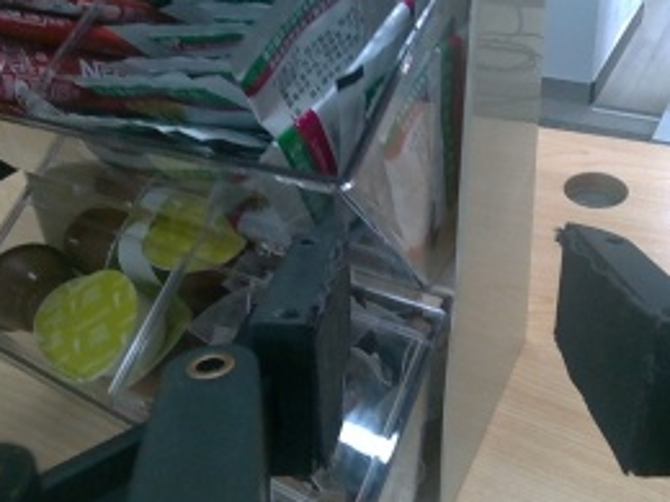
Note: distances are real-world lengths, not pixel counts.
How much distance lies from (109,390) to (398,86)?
0.630 ft

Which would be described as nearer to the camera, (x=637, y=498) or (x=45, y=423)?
(x=637, y=498)

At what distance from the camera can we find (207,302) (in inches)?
11.32

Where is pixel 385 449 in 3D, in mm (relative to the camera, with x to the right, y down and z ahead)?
(18, 69, 197)

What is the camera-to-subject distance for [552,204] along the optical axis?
42.6cm

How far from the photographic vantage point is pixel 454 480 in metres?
0.262

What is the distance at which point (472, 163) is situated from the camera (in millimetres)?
179

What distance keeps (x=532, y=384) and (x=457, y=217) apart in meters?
0.158

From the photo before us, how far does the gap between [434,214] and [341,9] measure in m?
0.071

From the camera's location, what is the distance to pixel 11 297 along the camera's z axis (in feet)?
1.080

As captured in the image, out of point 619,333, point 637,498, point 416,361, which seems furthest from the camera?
point 637,498

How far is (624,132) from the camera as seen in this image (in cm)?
158.5

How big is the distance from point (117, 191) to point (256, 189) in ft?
0.593

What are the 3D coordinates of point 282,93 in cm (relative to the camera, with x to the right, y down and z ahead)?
(-1.5, -4.5, 16.4)

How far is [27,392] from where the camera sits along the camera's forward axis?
383 mm

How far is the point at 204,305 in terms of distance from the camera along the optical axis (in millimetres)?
285

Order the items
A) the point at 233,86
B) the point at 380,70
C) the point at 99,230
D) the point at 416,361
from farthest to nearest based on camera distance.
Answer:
the point at 99,230 → the point at 416,361 → the point at 233,86 → the point at 380,70

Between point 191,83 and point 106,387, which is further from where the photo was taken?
point 106,387

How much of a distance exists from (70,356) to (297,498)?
0.132 m

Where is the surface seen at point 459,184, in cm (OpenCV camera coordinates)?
(4.0, -2.1, 17.6)

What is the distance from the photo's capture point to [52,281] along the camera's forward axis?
0.333 meters

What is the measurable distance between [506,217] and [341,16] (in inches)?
4.36

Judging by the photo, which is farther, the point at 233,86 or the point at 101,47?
the point at 101,47
